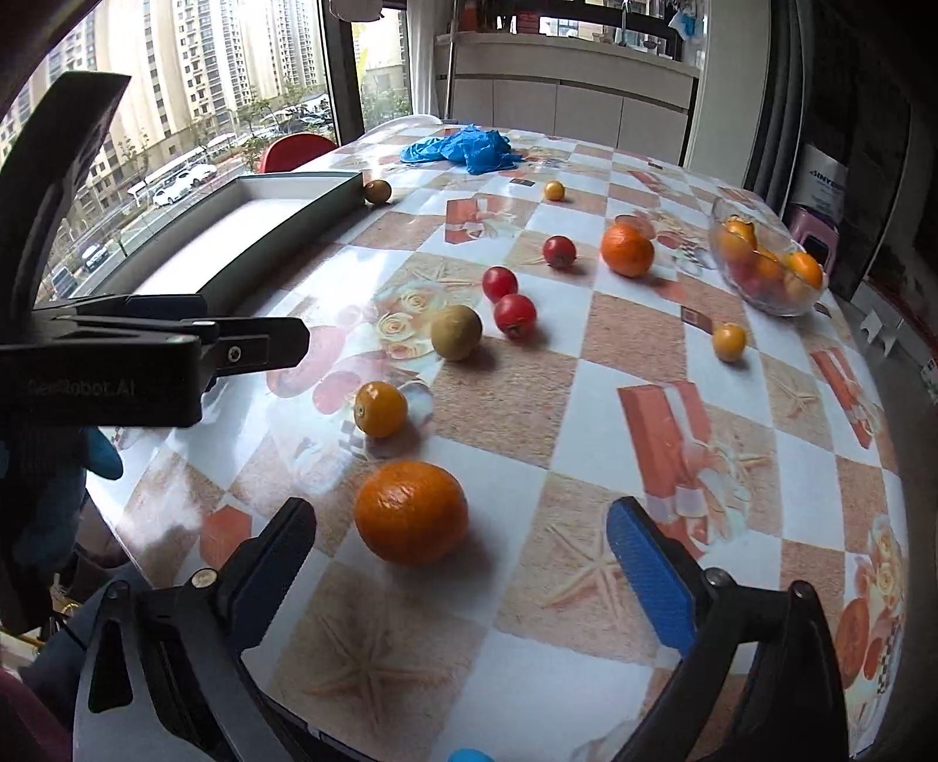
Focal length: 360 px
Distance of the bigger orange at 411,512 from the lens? about 100 mm
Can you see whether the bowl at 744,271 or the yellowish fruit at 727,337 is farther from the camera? the bowl
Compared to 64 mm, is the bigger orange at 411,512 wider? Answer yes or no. no
